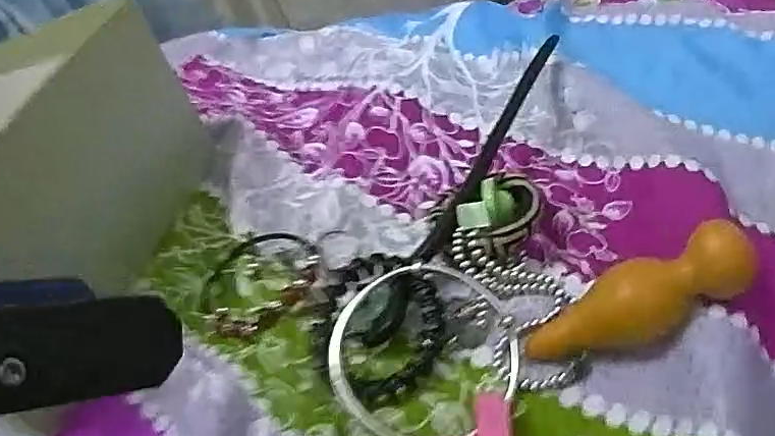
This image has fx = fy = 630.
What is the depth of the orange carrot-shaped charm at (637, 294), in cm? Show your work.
Actual span ~ 2.9 cm
Edge pixels: (621, 262), (659, 338)
Span in pixels = sqrt((659 - 621)**2 + (338 - 262)**2) = 85 px
Distance = focal length * actual span / span in pixels = 630 * 2.9 / 85 = 21.5 cm
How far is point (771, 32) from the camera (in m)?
0.268
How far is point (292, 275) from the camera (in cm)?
25.1
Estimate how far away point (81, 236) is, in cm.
23.6
